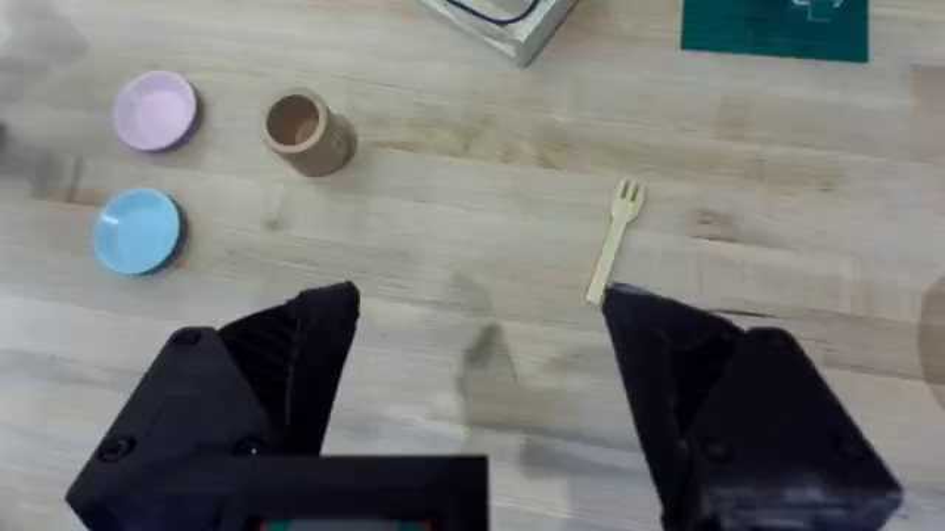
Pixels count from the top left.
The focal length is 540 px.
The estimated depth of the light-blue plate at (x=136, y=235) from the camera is four hundred eighty-seven millimetres.
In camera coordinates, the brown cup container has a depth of four hundred seventy-four millimetres.
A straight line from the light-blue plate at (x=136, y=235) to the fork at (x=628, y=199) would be four hundred thirty-nine millimetres long.
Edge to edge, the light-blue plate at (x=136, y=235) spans eighty-two millimetres.
